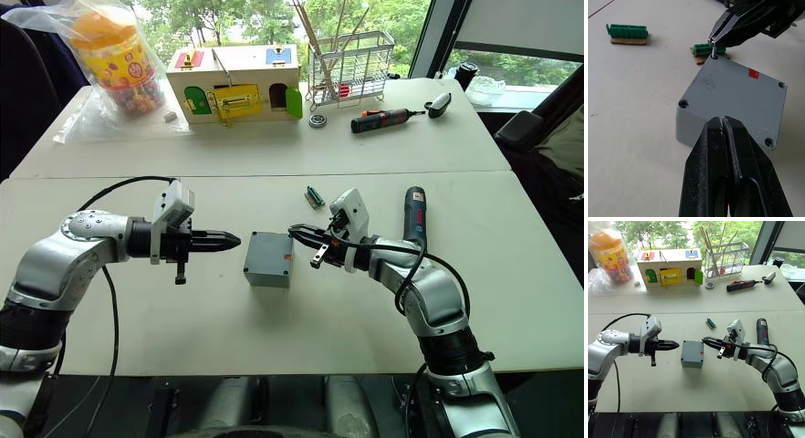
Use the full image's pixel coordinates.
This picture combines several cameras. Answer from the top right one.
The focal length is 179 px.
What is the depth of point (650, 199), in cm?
14.3
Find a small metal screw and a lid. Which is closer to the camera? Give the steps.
Small metal screw: pixel (713, 52), depth ~ 16.2 cm
Lid: pixel (741, 97), depth ~ 14.1 cm
Depths: 14.1 < 16.2
Answer: lid
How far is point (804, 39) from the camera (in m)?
0.317
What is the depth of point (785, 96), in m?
0.152
